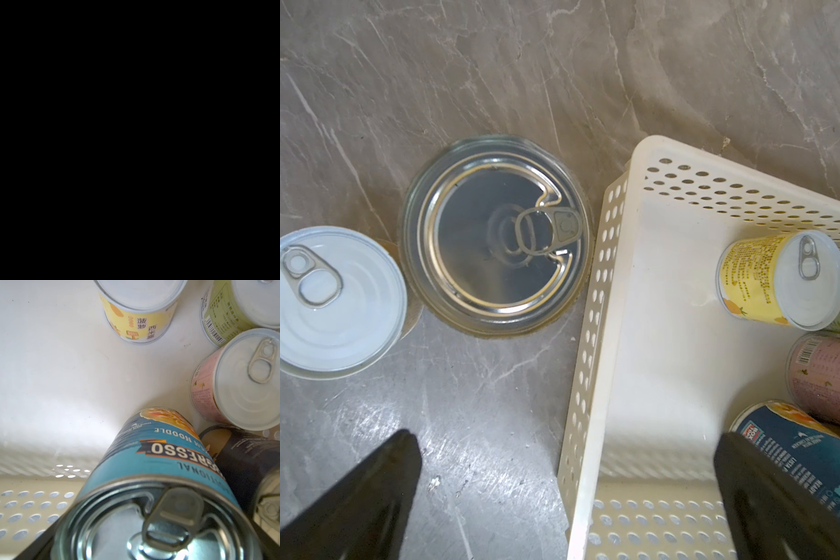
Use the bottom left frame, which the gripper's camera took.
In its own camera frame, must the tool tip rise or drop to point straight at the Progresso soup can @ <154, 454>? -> up
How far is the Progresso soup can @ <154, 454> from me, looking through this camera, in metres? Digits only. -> 0.071
